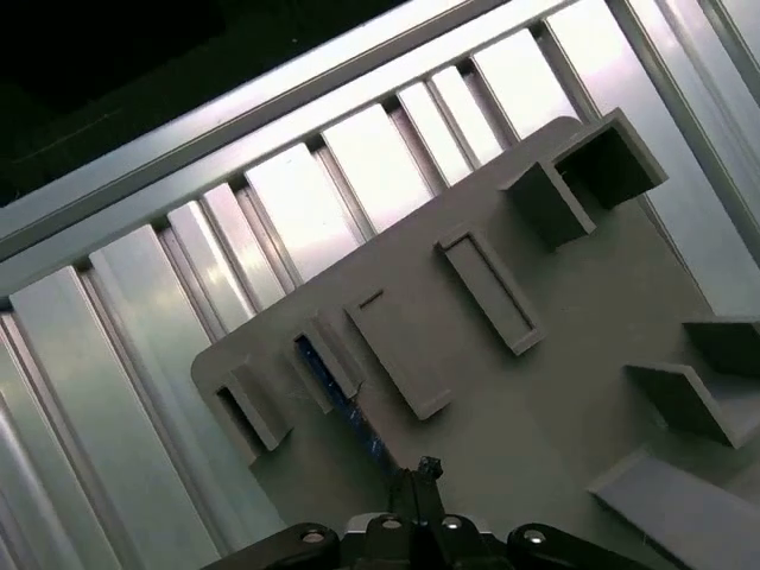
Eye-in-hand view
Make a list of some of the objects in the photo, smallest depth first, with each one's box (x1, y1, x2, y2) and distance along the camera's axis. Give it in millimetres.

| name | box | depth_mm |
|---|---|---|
| gray plastic board | [593, 454, 760, 570] | 150 |
| gray plastic board | [192, 114, 710, 568] | 205 |

